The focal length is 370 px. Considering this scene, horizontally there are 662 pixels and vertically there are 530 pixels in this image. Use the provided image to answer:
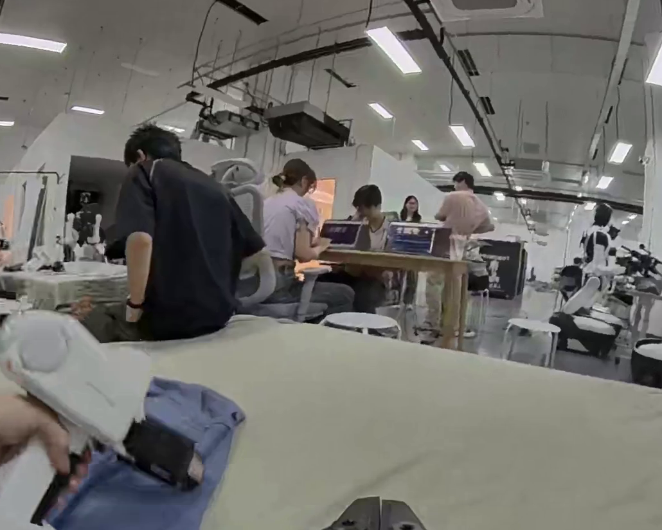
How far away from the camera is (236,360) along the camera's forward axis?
78.9 centimetres

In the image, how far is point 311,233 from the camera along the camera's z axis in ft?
6.459

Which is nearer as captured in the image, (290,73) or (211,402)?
(211,402)

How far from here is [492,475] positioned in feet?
1.145

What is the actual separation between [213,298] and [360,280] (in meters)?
1.656

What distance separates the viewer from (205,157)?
7.432 m

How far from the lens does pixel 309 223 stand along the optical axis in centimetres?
194.2

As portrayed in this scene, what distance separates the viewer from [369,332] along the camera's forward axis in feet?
4.683

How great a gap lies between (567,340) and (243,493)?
11.850ft

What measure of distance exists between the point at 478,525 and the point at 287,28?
24.494ft

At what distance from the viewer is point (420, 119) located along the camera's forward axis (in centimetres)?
777.5

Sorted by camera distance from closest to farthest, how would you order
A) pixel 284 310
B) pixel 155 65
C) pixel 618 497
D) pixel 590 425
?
pixel 618 497 → pixel 590 425 → pixel 284 310 → pixel 155 65

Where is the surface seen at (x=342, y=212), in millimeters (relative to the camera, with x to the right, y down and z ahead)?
(213, -1074, 7489)

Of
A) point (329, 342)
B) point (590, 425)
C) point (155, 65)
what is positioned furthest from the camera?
point (155, 65)

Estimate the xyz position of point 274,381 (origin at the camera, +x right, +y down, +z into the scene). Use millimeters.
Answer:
(-112, 215, 667)

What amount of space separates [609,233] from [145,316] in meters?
3.888

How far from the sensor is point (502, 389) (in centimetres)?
65.6

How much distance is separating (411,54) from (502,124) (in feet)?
14.042

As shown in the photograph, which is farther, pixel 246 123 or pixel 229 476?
pixel 246 123

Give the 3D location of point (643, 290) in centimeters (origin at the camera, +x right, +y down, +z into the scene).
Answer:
(296.9, 9.1, 264.6)

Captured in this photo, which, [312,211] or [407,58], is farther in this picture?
[407,58]

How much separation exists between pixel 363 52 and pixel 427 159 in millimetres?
3071

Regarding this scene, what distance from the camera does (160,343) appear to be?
0.919 m
